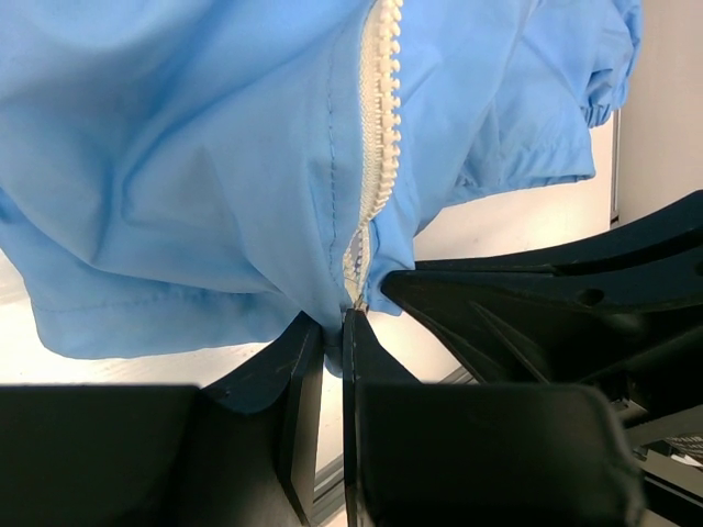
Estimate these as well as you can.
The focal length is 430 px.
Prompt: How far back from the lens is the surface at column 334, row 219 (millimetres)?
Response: About 125 mm

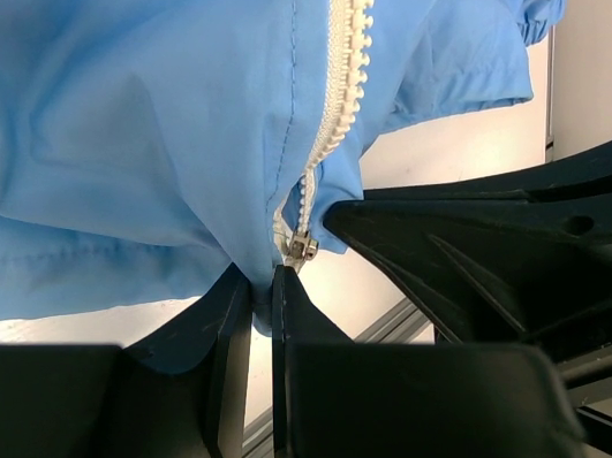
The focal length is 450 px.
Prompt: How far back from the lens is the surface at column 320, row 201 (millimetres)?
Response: About 169 mm

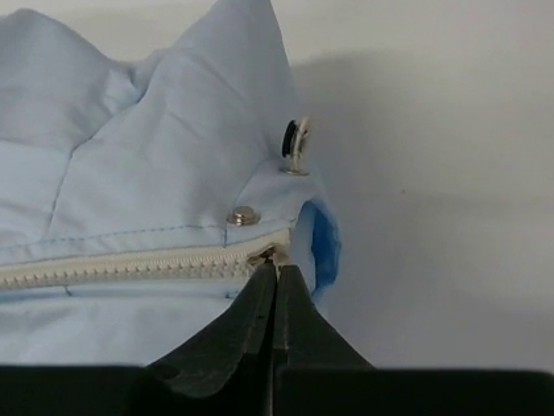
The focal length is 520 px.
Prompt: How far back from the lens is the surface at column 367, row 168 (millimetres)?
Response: About 360 mm

